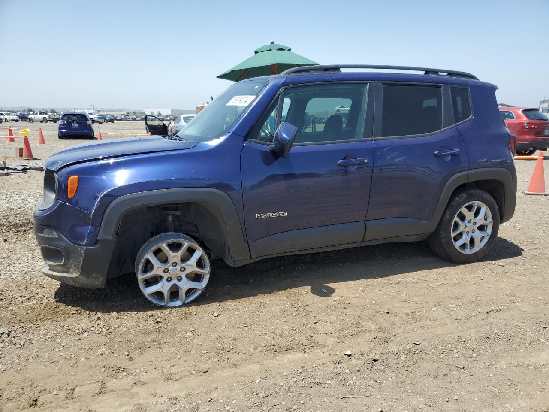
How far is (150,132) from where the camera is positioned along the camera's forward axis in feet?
16.5

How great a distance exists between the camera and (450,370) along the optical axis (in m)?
2.75

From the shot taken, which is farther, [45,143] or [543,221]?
[45,143]

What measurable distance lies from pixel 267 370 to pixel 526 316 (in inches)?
87.5

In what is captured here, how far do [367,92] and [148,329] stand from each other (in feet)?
9.48

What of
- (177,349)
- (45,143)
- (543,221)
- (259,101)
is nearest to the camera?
(177,349)

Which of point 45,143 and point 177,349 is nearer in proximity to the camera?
point 177,349

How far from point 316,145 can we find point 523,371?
2303mm

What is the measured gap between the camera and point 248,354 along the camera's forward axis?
295 cm

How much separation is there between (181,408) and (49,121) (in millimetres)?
65849

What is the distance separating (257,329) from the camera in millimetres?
3258

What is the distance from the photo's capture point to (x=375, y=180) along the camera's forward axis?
4.00m

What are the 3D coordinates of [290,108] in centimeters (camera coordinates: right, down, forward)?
(14, -88, 387)

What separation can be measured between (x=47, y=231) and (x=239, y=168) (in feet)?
5.26

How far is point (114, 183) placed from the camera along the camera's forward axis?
3.26 meters

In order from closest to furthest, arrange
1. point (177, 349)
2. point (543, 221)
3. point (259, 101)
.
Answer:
point (177, 349), point (259, 101), point (543, 221)

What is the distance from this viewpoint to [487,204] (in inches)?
180

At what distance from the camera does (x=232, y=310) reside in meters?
3.54

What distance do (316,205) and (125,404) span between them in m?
2.17

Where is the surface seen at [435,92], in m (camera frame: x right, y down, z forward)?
(1.66, -1.17, 4.43)

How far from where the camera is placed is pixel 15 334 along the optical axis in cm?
316

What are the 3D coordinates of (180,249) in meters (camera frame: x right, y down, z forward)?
(-0.78, 0.36, 3.54)
